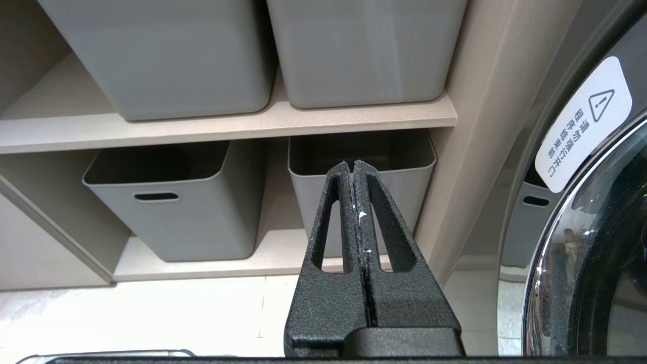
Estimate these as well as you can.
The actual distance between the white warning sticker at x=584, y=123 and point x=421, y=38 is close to 22.6 cm.
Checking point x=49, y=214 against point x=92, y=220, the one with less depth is point x=49, y=214.
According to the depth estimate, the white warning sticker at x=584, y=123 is 22.1 cm from the camera.
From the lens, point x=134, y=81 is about 43.2 cm away.
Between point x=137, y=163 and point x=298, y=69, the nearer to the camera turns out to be point x=298, y=69.
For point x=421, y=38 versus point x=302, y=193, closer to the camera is point x=421, y=38.
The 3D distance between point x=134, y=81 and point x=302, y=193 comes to 30.5 cm.
